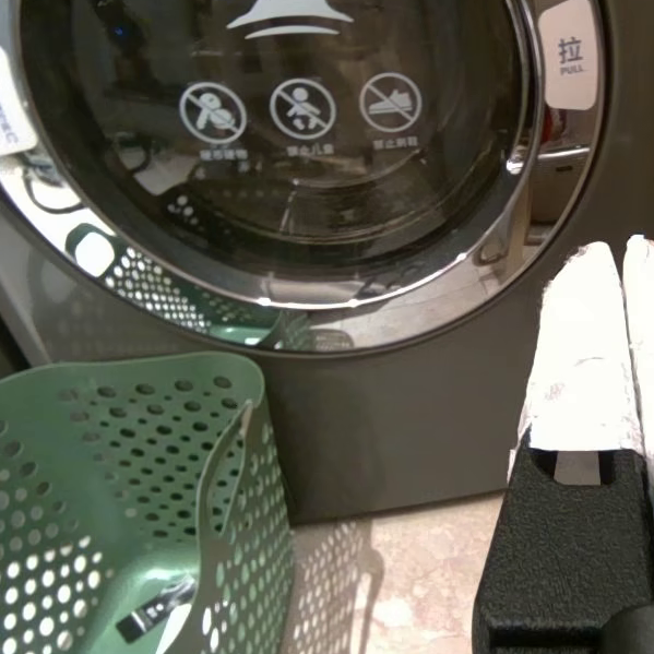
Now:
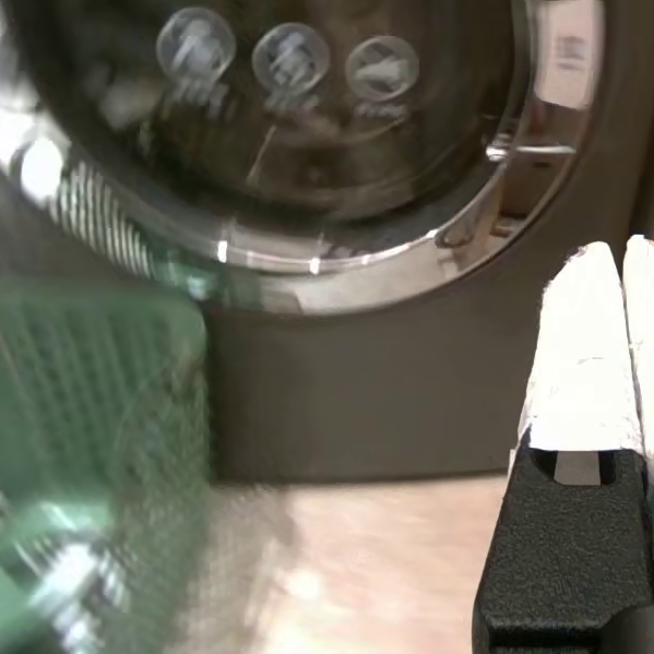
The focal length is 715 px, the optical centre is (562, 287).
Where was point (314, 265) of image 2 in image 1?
[355, 302]
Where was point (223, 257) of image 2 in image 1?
[268, 307]
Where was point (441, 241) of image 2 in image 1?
[478, 259]
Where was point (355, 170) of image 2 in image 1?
[385, 204]
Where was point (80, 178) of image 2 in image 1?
[123, 251]
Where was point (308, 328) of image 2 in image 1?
[362, 363]
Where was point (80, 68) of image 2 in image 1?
[113, 150]
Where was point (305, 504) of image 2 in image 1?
[388, 535]
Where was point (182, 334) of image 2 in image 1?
[244, 386]
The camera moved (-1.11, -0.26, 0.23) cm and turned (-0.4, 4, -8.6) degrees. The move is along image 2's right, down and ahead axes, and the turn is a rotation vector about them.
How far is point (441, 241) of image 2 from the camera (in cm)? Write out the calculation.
Match in image 1: (478, 259)
Lens distortion: small
Without the rotation = (478, 259) rotated by (0.4, -4, 8.6) degrees = (433, 238)
Shift in x = 433 − 441 = -8 px, too small to triangulate
Depth by eye ≈ 70.4 cm
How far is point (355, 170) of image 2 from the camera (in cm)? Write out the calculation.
Match in image 1: (385, 204)
Lens distortion: small
Without the rotation = (385, 204) rotated by (0.4, -4, 8.6) degrees = (346, 167)
Shift in x = 346 − 355 = -9 px, too small to triangulate
Depth by eye ≈ 65.8 cm
